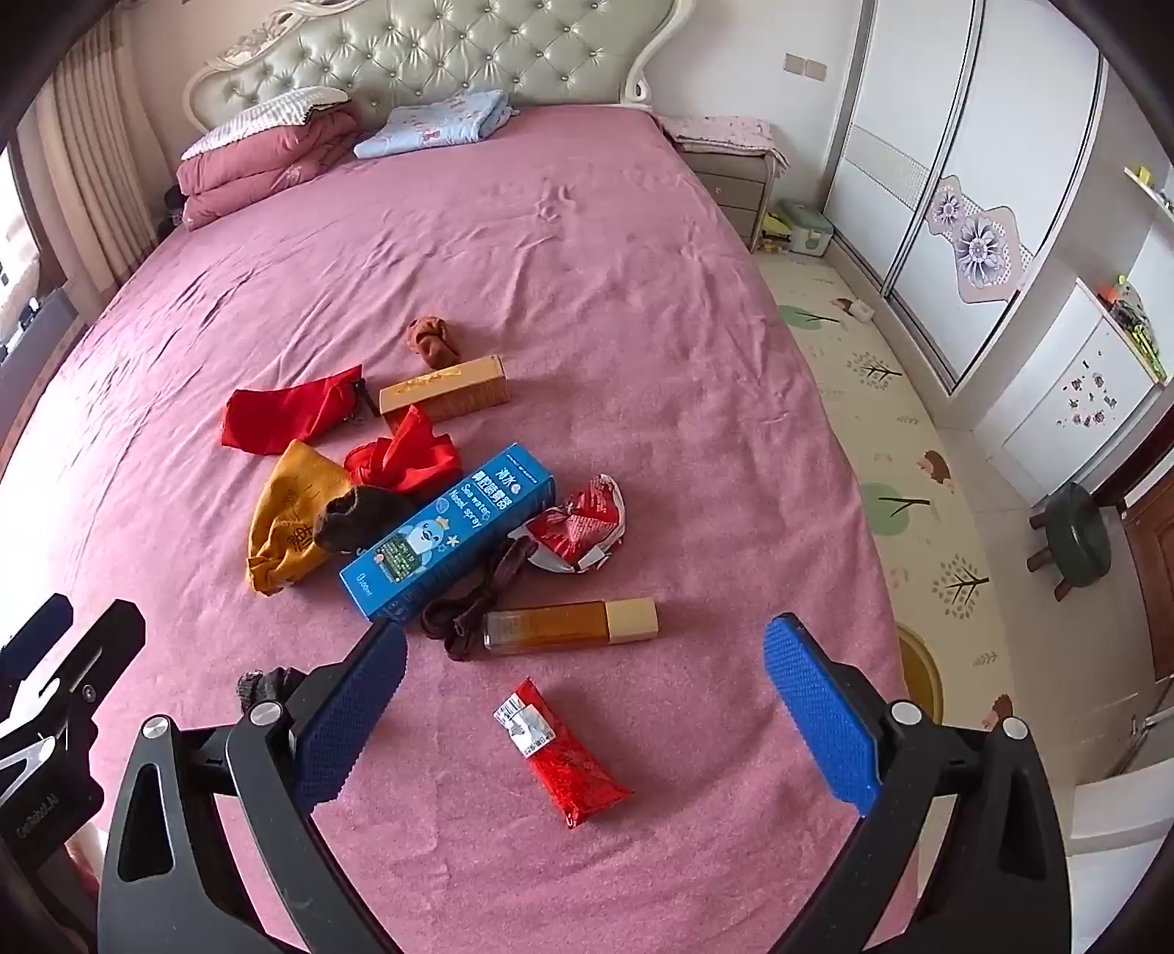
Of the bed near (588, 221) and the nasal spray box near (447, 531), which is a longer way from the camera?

bed

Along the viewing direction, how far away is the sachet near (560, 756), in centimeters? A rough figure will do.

25

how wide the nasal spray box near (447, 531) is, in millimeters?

56

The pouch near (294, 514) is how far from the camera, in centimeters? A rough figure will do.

33

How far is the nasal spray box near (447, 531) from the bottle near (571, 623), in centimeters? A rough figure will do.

11

